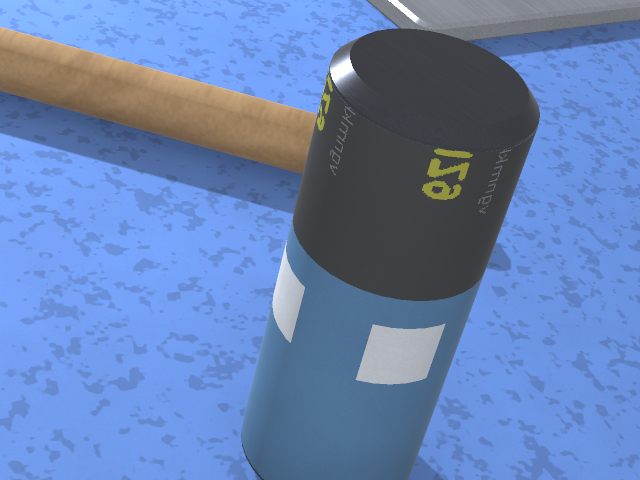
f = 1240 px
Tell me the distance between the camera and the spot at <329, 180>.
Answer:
11.9 in
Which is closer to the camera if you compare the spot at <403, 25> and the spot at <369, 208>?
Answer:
the spot at <369, 208>
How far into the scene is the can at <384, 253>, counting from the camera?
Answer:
11.9 in
